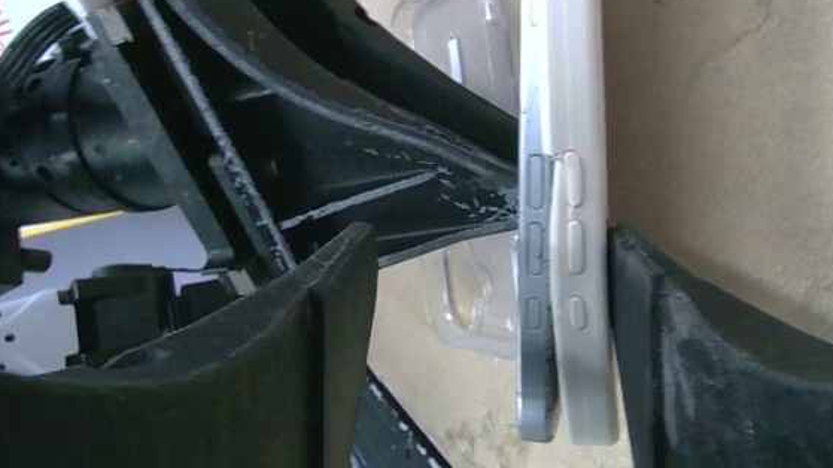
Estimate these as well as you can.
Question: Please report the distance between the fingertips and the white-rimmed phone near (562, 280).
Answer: roughly 2.5 centimetres

